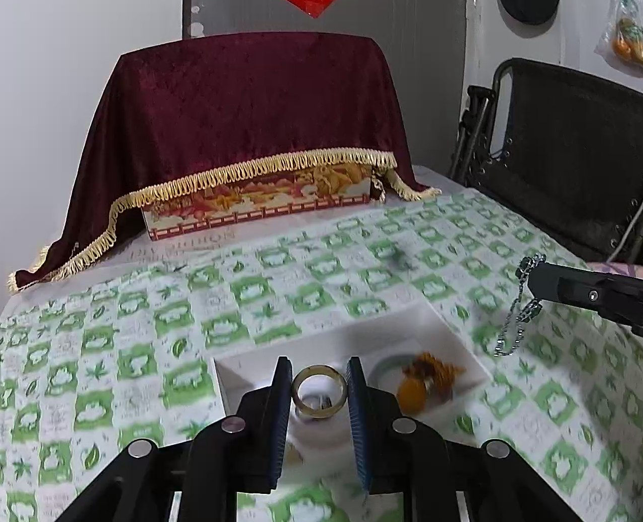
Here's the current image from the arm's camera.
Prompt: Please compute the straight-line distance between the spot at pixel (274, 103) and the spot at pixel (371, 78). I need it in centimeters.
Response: 16 centimeters.

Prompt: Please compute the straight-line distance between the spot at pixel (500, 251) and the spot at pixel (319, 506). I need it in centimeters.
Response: 43 centimeters.

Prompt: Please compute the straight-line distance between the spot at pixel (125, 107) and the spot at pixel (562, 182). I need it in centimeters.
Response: 88 centimeters.

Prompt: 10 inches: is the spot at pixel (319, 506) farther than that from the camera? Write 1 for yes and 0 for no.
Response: 0

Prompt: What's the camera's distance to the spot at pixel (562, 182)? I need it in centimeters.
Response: 56 centimeters.

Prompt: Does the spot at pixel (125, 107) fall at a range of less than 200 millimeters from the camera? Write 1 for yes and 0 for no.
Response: 0

